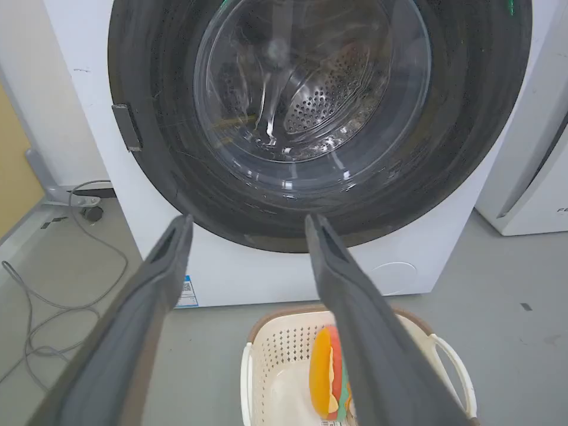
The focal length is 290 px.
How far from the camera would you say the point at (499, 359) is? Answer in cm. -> 59.9 centimetres
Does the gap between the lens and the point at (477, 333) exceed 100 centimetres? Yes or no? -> No
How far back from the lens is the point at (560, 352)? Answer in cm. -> 61.0 centimetres
